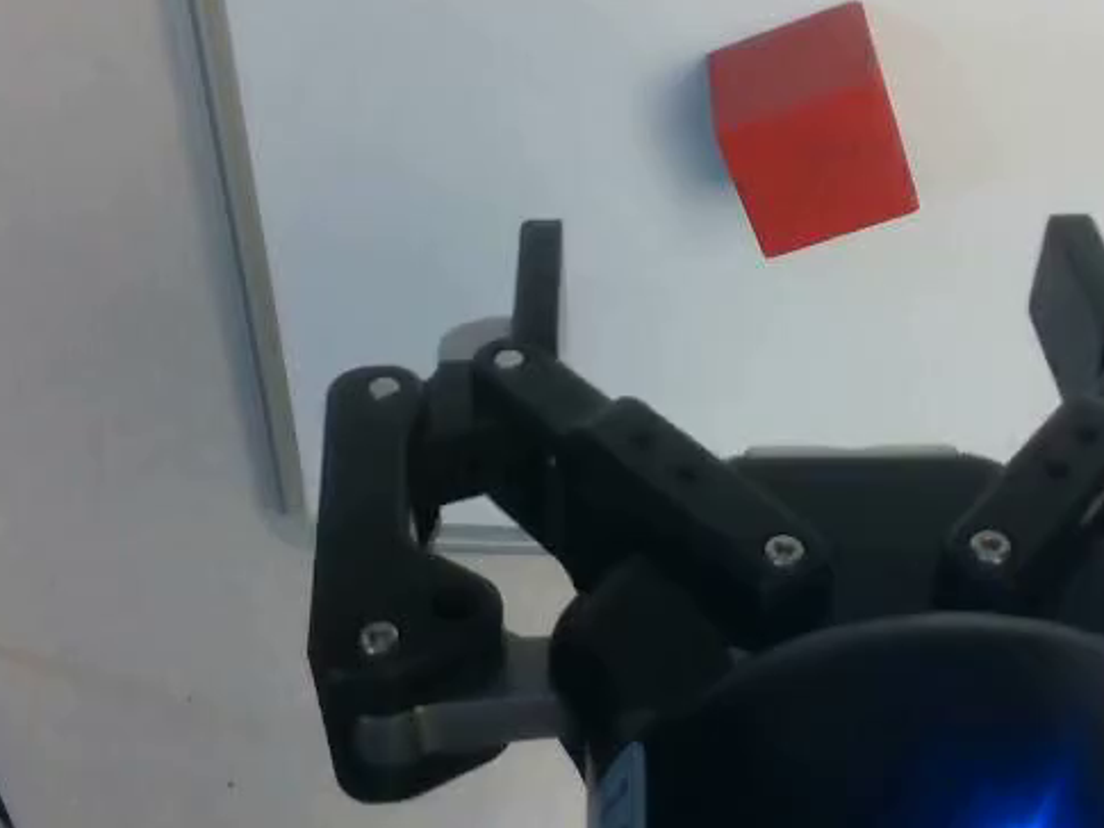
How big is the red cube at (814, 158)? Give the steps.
Actual span ≈ 6.9 cm
Opposite edges: (774, 27), (839, 238)
Span in pixels = sqrt((839 - 774)^2 + (238 - 27)^2) = 221 px
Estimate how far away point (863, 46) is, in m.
0.395
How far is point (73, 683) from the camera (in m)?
0.663
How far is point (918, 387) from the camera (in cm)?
53.3
